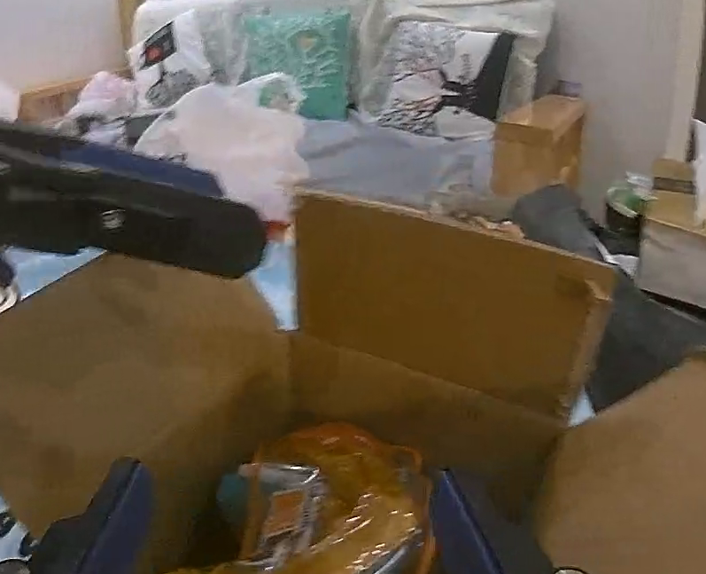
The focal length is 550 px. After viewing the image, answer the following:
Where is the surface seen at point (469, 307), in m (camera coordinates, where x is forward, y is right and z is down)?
(0.209, 0.045, 0.007)

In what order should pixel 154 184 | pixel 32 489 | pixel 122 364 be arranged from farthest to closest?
pixel 122 364 > pixel 32 489 > pixel 154 184

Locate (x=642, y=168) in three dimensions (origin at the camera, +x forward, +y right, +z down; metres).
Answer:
(1.570, 0.949, -0.397)

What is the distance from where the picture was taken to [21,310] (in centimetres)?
15.9

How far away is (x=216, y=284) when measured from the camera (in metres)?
0.229

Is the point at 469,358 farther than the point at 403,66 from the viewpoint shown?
No

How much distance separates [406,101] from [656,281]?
1.355 metres

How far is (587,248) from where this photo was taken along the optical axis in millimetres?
390

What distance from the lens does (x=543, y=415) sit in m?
0.211

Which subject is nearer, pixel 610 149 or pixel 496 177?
pixel 496 177

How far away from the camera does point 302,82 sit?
1704mm

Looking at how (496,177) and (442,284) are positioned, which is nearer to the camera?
(442,284)

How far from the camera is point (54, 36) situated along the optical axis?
6.313 ft

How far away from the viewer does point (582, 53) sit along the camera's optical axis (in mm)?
1505

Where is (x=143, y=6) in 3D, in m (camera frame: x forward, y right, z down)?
(2.096, -0.897, -1.287)

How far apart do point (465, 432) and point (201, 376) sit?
11.7 cm

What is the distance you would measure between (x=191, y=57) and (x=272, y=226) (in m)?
1.654

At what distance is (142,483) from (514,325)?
14.9cm

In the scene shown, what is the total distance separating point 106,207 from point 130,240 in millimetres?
11

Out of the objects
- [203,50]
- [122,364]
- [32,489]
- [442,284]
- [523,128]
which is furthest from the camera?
[203,50]

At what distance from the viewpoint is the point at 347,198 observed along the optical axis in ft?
0.702

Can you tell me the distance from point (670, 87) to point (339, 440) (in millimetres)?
1711

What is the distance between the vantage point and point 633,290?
0.346 meters
